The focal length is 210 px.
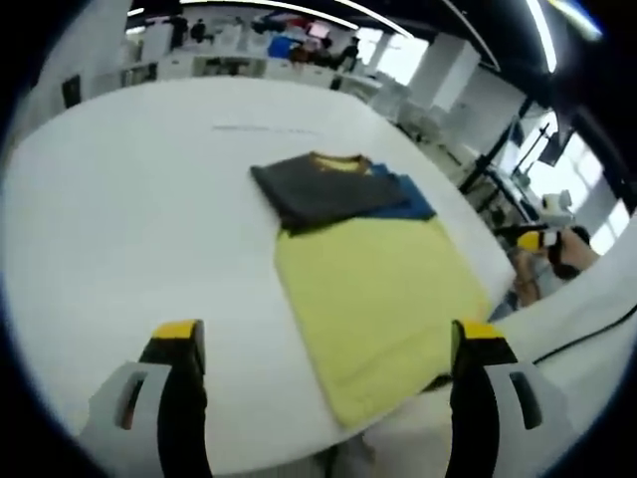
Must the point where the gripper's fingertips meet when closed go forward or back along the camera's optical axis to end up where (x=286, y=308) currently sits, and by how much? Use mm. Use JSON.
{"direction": "forward", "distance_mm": 87}

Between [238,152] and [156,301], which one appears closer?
[156,301]

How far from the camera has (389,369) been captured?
199 mm

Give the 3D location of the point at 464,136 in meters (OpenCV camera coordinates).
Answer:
(3.019, -2.142, 3.560)

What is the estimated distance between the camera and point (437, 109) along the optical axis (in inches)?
111.72

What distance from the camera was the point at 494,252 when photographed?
0.471 m

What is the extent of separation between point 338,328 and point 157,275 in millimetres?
211

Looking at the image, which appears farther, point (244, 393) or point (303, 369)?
point (303, 369)

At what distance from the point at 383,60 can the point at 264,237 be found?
6.023 m

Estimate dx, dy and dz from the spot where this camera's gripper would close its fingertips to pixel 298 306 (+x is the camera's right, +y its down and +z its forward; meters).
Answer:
(-0.028, 0.026, 0.093)

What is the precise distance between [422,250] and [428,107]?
412.2 cm

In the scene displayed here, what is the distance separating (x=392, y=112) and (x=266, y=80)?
179.8 cm

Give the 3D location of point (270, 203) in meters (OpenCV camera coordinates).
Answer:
(-0.082, -0.045, 0.297)

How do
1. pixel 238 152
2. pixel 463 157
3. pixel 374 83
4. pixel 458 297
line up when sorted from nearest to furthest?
pixel 458 297 → pixel 238 152 → pixel 374 83 → pixel 463 157

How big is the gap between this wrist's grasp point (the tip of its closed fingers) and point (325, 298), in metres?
0.112

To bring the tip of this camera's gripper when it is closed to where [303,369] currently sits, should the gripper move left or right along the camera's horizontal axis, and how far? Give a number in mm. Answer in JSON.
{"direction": "left", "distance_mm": 20}

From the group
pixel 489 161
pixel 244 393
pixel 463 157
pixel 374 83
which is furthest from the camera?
pixel 463 157

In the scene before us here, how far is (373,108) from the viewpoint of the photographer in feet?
6.333

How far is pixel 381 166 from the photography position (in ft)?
1.561

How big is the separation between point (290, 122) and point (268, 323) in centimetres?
49.2

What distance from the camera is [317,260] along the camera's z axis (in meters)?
0.263

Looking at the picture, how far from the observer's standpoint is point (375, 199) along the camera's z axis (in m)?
0.383

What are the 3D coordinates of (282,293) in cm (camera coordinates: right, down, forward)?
(-4.8, 6.3, 22.0)

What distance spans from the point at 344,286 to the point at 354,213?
5.15 inches

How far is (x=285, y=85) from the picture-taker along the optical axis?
782 millimetres

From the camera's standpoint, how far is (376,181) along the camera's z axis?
1.408 ft

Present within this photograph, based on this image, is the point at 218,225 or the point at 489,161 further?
the point at 489,161
